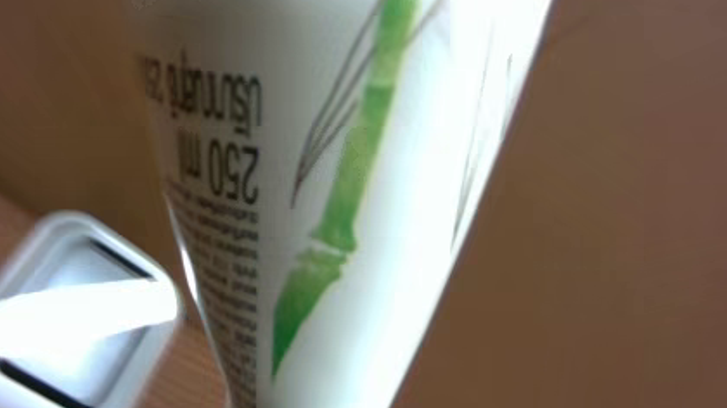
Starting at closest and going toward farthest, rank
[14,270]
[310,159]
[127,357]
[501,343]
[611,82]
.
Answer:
[310,159], [14,270], [127,357], [611,82], [501,343]

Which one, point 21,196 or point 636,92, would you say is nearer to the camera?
point 636,92

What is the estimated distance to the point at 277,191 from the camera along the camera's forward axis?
6.3 centimetres

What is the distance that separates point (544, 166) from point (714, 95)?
89mm

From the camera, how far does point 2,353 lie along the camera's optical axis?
0.829ft

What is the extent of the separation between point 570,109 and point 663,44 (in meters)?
0.053

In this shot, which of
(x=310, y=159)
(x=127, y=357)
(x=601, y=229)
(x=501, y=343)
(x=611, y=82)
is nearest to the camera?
(x=310, y=159)

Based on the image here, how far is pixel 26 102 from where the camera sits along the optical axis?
35.2 centimetres

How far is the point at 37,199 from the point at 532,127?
33.7 centimetres

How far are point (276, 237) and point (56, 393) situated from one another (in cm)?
26.0

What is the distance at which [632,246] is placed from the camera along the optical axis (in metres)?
0.373

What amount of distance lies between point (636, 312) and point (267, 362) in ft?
1.297

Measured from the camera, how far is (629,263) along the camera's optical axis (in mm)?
381

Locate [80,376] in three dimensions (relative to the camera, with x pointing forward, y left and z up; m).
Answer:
(0.272, 0.145, -0.088)

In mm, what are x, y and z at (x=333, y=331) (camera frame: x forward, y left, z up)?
(68, 4, -15)

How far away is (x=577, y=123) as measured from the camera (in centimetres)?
32.7

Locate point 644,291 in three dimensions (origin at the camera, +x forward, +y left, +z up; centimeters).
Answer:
(39.3, -18.6, -5.9)

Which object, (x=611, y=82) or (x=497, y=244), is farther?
(x=497, y=244)

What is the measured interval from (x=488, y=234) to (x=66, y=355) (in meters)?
0.263

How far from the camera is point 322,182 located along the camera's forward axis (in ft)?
0.210

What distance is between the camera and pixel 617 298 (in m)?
0.399

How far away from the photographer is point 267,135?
0.202ft

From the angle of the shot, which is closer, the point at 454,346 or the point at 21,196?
the point at 21,196
